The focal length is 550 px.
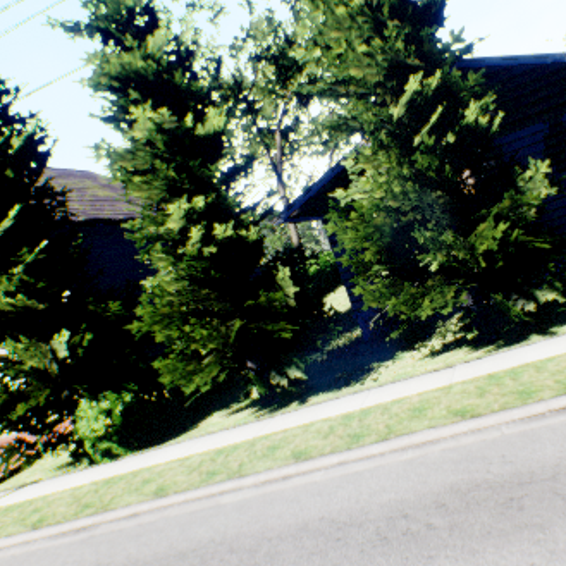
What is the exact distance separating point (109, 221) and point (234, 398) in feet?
36.9

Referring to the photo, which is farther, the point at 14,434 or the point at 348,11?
the point at 14,434

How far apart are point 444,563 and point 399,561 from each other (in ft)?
1.56

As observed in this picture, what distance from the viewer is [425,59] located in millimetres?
10647

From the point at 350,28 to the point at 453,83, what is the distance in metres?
2.25

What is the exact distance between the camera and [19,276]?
1445 centimetres

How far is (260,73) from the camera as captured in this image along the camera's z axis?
37593 mm

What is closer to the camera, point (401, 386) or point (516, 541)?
point (516, 541)

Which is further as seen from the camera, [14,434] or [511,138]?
[14,434]

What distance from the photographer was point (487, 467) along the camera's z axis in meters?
6.00

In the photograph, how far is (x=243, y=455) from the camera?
10028 millimetres

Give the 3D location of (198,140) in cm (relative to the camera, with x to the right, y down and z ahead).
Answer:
(-178, -323, 1304)

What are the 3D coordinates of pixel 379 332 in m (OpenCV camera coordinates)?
(2.97, 1.51, 16.29)

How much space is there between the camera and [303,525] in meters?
6.54

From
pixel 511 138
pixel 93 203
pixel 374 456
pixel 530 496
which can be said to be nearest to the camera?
pixel 530 496

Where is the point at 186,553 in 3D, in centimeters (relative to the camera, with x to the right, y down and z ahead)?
(-112, 336, 717)

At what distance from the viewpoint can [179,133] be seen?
41.4ft

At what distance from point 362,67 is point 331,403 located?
666 centimetres

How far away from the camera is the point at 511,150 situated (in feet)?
46.0

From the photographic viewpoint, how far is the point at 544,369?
8.09 meters

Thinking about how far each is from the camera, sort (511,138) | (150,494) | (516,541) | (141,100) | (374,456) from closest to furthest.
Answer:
(516,541) → (374,456) → (150,494) → (141,100) → (511,138)

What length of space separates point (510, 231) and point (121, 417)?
385 inches

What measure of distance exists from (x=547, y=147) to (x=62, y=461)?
1594cm
